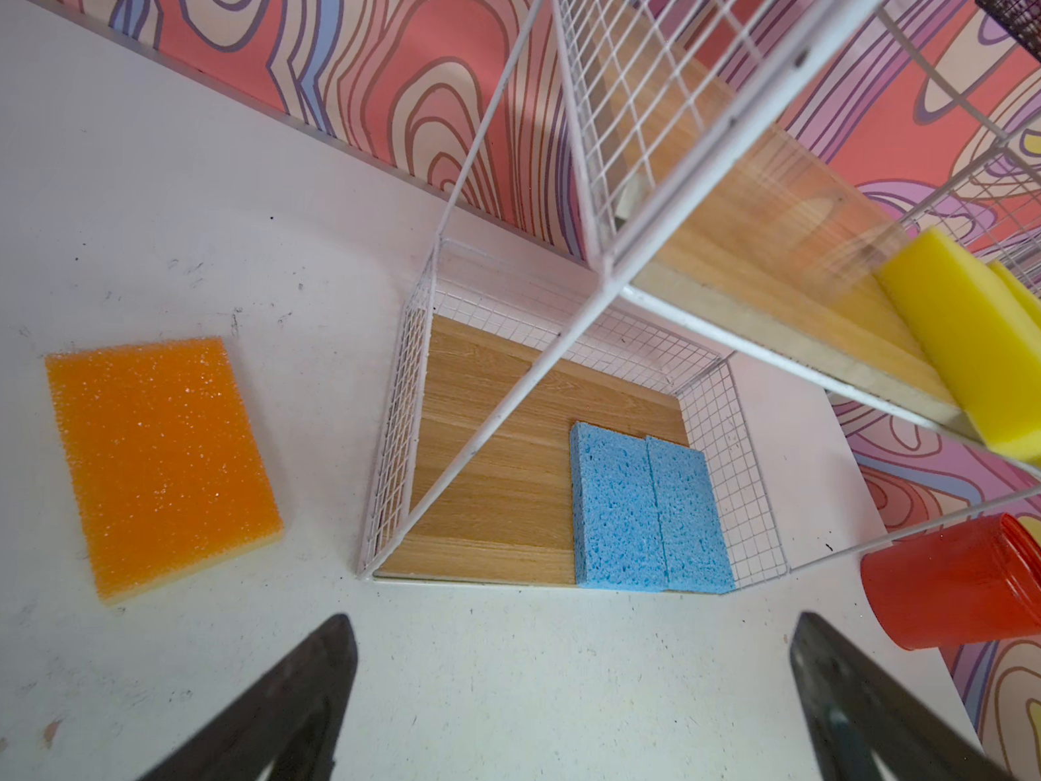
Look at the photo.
**Question:** Nudging the red cup so it sits nearer the image's vertical centre line means moving it which way, left or right?
**Answer:** left

**Question:** Would you be wrong to say the red cup is in neither the centre nor the right of the picture?
**Answer:** yes

**Question:** Is the right half of the image free of the orange sponge?
**Answer:** yes

**Question:** Leaving out the nearer of the orange sponge and the red cup to the camera, is the orange sponge the one left?
**Answer:** no

**Question:** Would a depth camera at this viewpoint give the orange sponge a lesser depth reading than the red cup?
**Answer:** yes

